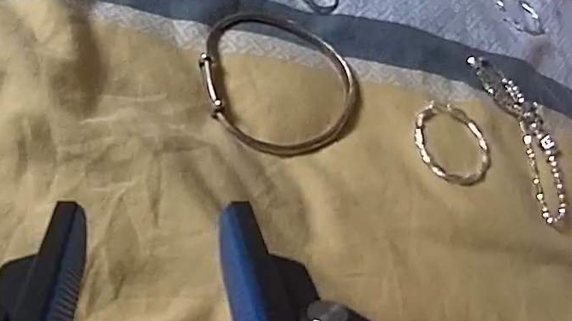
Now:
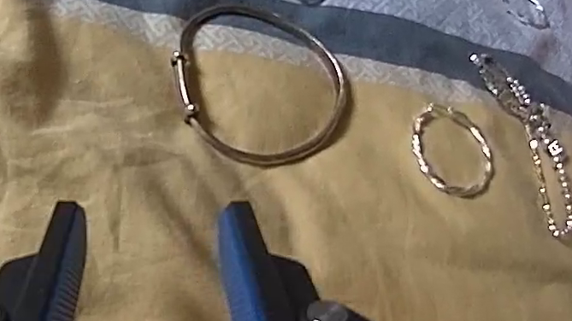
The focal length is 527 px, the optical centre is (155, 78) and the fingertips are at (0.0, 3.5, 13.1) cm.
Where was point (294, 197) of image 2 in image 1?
[310, 183]
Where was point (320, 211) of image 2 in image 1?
[333, 195]
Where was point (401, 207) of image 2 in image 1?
[406, 192]
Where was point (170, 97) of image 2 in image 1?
[199, 94]
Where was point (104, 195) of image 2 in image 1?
[145, 177]
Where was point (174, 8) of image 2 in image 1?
[200, 15]
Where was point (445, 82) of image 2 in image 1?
[445, 83]
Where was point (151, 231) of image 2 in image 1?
[188, 208]
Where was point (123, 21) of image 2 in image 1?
[155, 27]
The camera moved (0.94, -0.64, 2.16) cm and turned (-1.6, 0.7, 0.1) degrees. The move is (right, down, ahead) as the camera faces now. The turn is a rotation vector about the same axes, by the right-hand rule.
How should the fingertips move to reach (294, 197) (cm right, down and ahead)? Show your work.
Match in image 1: (310, 183)
Lens distortion: small
With the camera's turn undone = (310, 183) rotated by (1.6, -0.7, -0.1) degrees = (302, 167)
Parallax in y = 167 - 197 = -30 px
Pixels from centre = 167 - 78 = 89 px
Depth = (focal length × move down - pixels from centre × move ahead) / parallax = (527 × (-0.64) - 89 × 2.16) / (-30) = (-337.28 - 192.24) / (-30) = -529.52 / (-30) = 17.7 cm
Right of the camera ≈ 4.9 cm
Down from the camera ≈ 4.2 cm
Offset = (right, down, depth) - fingertips = (4.9, 4.2, 17.7) - (0.0, 3.5, 13.1) = (4.9, 0.7, 4.6) cm
Would the fingertips close on that exact spot? no
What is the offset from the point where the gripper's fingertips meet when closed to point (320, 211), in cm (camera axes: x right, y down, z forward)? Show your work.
Match in image 1: (333, 195)
Lens distortion: noticeable, but triangulation still works here
With the camera's turn undone = (333, 195) rotated by (1.6, -0.7, -0.1) degrees = (325, 179)
Parallax in y = 179 - 211 = -32 px
Pixels from centre = 179 - 78 = 101 px
Depth = (focal length × move down - pixels from centre × move ahead) / parallax = (527 × (-0.64) - 101 × 2.16) / (-32) = (-337.28 - 218.16) / (-32) = -555.44 / (-32) = 17.4 cm
Right of the camera ≈ 5.7 cm
Down from the camera ≈ 4.6 cm
Offset = (right, down, depth) - fingertips = (5.7, 4.6, 17.4) - (0.0, 3.5, 13.1) = (5.7, 1.1, 4.3) cm
Would the fingertips close on that exact spot? no
